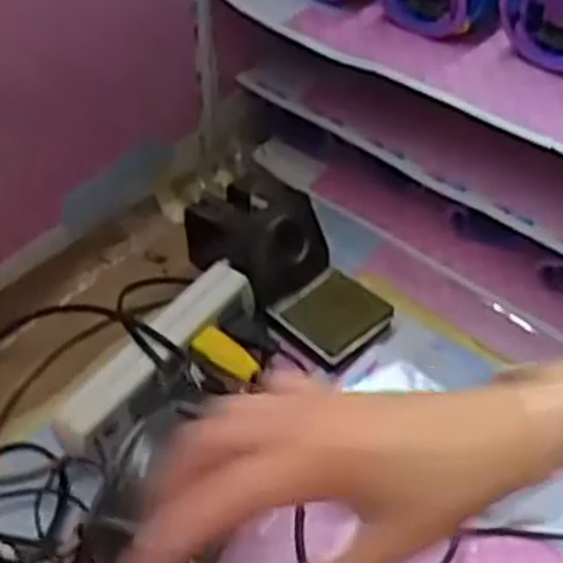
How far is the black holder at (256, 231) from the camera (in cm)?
68.2
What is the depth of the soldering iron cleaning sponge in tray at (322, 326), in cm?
67.3
